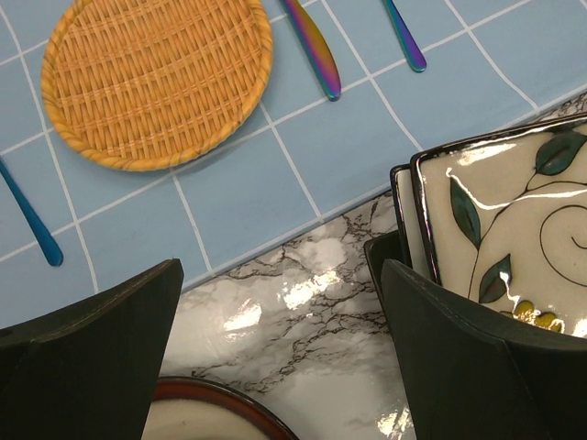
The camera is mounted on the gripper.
By how much, and which way, is the blue gridded placemat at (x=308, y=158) off to the side of the gripper?
Right by 16 mm
How far back from the lens is the blue gridded placemat?
Approx. 258 mm
